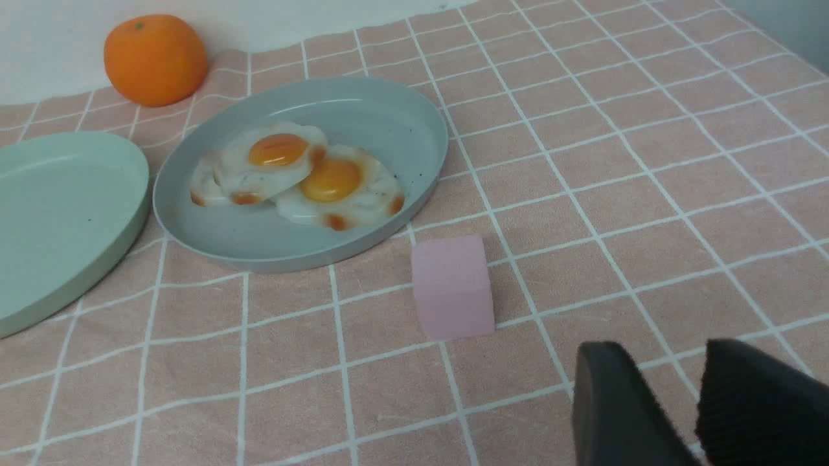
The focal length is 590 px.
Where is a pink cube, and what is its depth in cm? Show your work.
Location: (453, 285)
Endpoints: (446, 238), (458, 338)
Size in the image = √((458 − 446)² + (338 − 238)²) = 101 px
Actual size ≈ 4.9 cm
Depth = focal length × actual size ÷ size in the image = 590 × 4.9 ÷ 101 = 28.6 cm
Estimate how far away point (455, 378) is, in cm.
26.8
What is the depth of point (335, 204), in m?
0.349
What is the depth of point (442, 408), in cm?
25.9
